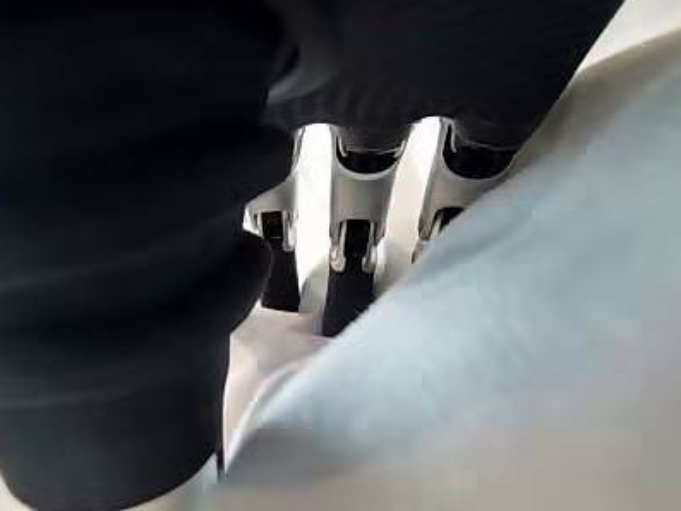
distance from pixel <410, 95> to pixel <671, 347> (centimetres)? 5.3 centimetres
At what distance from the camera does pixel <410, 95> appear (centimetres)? 8.2 centimetres
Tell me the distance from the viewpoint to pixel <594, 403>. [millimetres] 74 millimetres
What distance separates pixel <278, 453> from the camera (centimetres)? 7.8 centimetres
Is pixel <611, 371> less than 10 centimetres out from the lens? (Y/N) Y
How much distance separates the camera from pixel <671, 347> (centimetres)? 7.8 centimetres
